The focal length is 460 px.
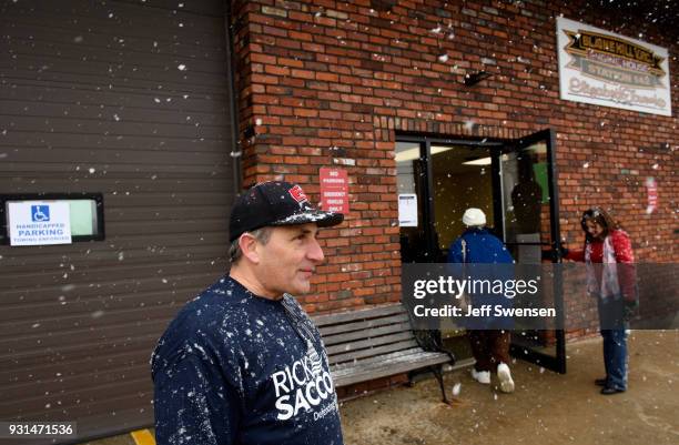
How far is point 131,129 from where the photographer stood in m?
4.01

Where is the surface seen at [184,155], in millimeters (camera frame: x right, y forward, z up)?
(-1426, 4230, 613)

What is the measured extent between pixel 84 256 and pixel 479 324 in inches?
151

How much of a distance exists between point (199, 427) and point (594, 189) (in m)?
6.48

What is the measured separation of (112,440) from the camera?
379cm

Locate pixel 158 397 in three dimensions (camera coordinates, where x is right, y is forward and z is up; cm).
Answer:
(-49, 123, -47)

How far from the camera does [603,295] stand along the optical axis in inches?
178

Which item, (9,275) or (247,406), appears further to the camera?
(9,275)

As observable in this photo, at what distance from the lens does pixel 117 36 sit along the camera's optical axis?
3.99 meters

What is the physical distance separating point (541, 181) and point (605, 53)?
263cm

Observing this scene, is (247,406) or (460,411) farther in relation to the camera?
(460,411)

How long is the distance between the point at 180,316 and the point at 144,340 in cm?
304

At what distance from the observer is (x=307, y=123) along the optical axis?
4.40m

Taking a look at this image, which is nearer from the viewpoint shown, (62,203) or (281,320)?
(281,320)

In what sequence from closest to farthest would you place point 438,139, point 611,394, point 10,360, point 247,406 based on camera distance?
point 247,406 < point 10,360 < point 611,394 < point 438,139

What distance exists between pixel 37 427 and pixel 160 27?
11.5ft

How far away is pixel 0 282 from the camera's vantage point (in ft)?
11.6

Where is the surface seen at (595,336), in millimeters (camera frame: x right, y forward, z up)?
(3544, 6363, -1583)

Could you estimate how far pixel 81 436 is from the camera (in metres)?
3.72

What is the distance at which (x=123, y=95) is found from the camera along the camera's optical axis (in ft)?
13.1

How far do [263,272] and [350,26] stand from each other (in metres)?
3.84

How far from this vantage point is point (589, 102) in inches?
251

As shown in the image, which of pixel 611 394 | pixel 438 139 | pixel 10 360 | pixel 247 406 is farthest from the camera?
pixel 438 139
